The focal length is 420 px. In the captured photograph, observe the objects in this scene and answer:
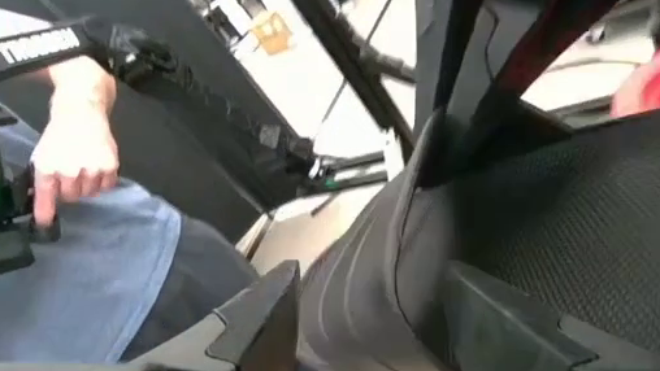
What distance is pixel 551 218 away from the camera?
122 millimetres

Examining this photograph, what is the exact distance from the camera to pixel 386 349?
12.1cm

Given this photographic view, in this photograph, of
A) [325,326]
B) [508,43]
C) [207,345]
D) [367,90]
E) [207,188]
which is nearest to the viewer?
[207,345]

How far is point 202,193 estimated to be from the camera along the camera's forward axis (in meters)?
2.332

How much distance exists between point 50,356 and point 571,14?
0.796 m

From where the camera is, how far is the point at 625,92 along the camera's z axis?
11.18 inches

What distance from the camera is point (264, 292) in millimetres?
81

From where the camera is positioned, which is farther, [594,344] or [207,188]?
[207,188]

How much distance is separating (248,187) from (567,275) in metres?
2.473

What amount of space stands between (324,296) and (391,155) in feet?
1.649

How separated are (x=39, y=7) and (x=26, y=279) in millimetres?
1576

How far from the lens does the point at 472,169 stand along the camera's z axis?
5.50 inches

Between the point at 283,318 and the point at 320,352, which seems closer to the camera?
the point at 283,318

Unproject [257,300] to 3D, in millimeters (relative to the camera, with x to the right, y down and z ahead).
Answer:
(-13, 21, 77)

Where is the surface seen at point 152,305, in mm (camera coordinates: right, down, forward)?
(-322, 219, 747)

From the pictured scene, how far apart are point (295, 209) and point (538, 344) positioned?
2546 mm

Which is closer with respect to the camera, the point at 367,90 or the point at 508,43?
the point at 508,43

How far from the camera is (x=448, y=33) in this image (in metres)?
0.120

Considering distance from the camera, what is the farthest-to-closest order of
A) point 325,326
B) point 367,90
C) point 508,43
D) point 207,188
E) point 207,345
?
point 207,188, point 367,90, point 325,326, point 508,43, point 207,345

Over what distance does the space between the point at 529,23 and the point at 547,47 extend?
1.3 cm

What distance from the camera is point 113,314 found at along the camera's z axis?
0.706m

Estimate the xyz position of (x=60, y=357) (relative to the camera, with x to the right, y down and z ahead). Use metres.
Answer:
(-0.430, 0.275, 0.648)

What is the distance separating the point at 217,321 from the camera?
0.068 m
